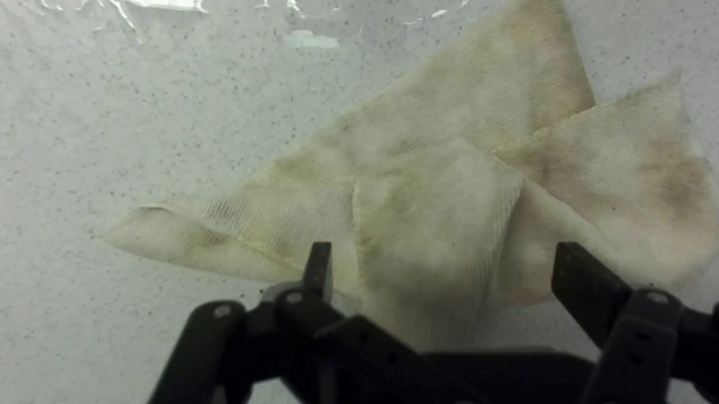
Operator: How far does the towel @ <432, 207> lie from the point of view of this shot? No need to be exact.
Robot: about 22 cm
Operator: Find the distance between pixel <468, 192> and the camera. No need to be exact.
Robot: about 22 cm
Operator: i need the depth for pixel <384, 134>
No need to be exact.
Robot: about 23 cm
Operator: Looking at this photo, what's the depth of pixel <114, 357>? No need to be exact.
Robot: about 25 cm
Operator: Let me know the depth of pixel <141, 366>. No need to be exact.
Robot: about 26 cm
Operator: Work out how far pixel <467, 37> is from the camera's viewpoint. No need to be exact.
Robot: about 22 cm
